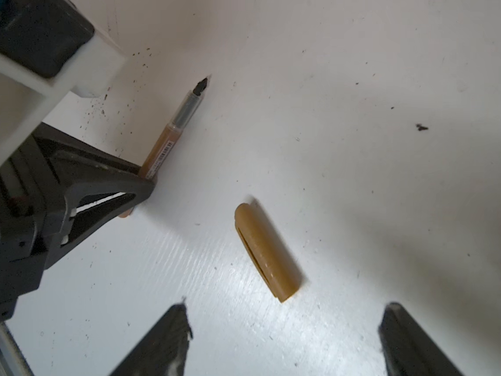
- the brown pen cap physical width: 2.0 cm
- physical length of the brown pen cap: 5.7 cm
